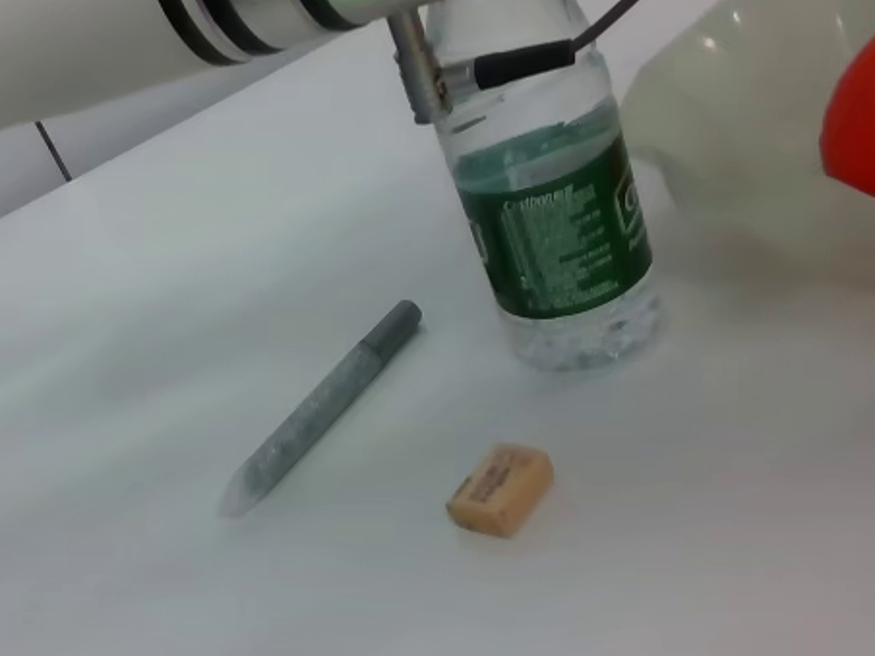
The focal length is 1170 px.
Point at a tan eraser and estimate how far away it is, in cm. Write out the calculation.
Pixel: (500, 490)
Endpoints: (471, 531), (533, 449)
Size in the image = sqrt((533 - 471)^2 + (531 - 449)^2) = 103 px
Actual size: about 3.5 cm
Distance = focal length * actual size / size in the image = 1170 * 3.5 / 103 = 39.8 cm
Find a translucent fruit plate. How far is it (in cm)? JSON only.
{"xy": [744, 113], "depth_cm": 50.0}
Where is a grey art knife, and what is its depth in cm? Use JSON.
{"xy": [322, 409], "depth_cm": 47.3}
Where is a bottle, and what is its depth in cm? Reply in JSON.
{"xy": [552, 217], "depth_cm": 40.1}
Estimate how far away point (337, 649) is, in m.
0.375
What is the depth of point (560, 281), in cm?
41.5
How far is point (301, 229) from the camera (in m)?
0.641
